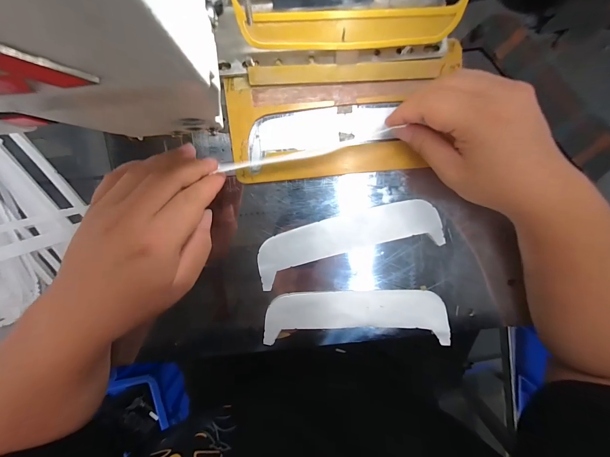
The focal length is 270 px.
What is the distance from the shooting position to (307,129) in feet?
0.902

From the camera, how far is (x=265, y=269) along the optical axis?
0.290m

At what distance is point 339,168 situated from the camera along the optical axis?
27.7 cm

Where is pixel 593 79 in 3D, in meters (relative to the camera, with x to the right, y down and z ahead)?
(0.288, -0.149, 0.274)

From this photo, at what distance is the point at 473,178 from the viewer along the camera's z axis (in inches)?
8.42

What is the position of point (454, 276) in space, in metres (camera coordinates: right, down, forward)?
(0.163, 0.053, 0.299)

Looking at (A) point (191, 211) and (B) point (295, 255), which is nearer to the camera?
(A) point (191, 211)

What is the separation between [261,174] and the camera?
0.896 feet

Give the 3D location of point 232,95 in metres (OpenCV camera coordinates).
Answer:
(-0.069, -0.125, 0.259)

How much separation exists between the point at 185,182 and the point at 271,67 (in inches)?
5.10

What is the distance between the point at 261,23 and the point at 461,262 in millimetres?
298

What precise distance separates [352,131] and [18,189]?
333 mm

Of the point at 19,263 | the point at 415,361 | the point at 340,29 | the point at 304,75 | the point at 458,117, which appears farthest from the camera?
the point at 415,361

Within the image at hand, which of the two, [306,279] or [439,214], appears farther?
[306,279]

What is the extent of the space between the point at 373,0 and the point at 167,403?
76.7cm

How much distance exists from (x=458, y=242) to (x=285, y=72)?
9.67 inches

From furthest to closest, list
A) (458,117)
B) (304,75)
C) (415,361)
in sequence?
(415,361), (304,75), (458,117)

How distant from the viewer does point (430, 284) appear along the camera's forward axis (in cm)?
29.9

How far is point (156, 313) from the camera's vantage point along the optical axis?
0.213m

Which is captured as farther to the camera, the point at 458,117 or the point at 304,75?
the point at 304,75

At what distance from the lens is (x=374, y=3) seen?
0.808 ft

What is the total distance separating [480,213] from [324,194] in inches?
6.47

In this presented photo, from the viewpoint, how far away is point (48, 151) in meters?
0.269
